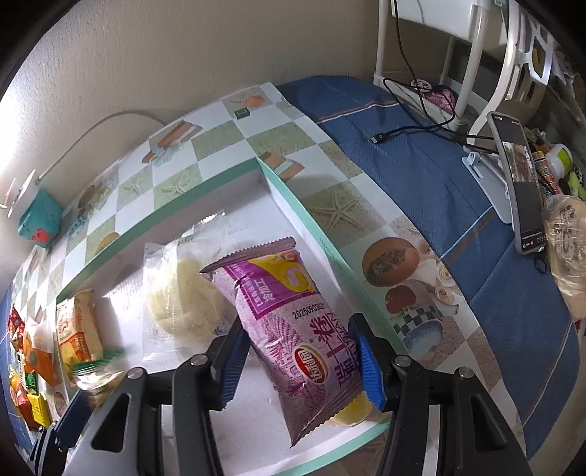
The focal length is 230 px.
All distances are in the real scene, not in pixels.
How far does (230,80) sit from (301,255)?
1.135 ft

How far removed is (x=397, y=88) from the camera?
1.046 ft

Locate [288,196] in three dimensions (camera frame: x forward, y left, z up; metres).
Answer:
(0.178, 0.007, 0.050)

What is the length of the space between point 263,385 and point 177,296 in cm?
8.4

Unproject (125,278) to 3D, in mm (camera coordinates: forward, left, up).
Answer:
(181, 175, -21)

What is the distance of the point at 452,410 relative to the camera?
0.05 meters

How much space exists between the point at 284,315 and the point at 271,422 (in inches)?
3.82

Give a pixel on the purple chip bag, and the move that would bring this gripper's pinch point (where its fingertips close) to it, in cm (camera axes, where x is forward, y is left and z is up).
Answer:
[278, 293], offset (-2.9, 0.9, 2.1)

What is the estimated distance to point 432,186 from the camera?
204 millimetres

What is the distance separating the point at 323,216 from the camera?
196 mm

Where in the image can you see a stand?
[496, 190]

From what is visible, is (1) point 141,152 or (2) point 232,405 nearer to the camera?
(2) point 232,405

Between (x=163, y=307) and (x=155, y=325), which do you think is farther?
(x=155, y=325)

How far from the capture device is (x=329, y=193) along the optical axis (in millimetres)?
207

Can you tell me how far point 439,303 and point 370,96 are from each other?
33.9cm

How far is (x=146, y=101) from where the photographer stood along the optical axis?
23.8cm

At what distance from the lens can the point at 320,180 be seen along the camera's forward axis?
21.5 centimetres

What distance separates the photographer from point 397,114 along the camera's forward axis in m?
0.27

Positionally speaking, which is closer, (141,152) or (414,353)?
(414,353)

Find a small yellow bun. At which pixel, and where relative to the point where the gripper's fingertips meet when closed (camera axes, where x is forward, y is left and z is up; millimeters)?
[352, 414], offset (-30, -29, -49)
